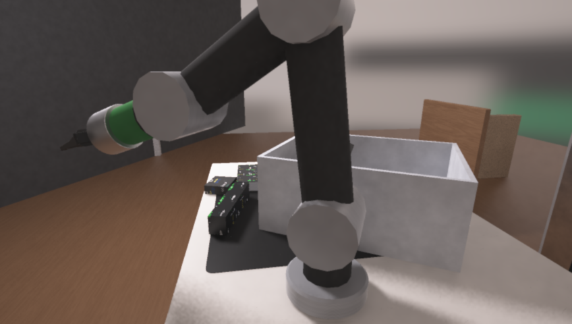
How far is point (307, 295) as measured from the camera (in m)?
0.435

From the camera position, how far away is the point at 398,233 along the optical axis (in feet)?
1.838

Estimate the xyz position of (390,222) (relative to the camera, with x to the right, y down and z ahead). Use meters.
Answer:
(0.194, 0.112, 0.560)

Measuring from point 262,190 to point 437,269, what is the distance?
0.366m

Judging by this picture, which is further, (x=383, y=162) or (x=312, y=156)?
(x=383, y=162)

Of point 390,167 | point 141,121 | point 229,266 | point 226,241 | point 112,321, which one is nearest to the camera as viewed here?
point 141,121

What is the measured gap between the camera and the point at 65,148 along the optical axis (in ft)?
1.833

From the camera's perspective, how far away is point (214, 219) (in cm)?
64.6

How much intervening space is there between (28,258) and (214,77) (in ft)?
6.650

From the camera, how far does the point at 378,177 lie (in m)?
0.546

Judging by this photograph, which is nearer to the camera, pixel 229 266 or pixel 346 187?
pixel 346 187

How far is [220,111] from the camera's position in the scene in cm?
50.0

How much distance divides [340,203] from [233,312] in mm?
228

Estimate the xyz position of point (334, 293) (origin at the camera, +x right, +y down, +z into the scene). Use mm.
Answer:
(71, 190, 436)

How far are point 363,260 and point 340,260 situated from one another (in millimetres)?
184

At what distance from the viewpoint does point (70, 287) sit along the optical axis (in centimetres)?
150.7

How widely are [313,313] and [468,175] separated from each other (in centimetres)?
34.8

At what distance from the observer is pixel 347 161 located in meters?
0.409

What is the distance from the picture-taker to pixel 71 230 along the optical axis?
6.711ft

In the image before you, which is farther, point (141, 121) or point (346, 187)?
point (141, 121)

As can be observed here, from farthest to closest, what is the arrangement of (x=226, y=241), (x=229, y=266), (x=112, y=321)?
(x=112, y=321)
(x=226, y=241)
(x=229, y=266)

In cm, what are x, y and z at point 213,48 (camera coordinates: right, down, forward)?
(-9.9, -15.5, 41.2)

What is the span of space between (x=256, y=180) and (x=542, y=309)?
2.193 feet
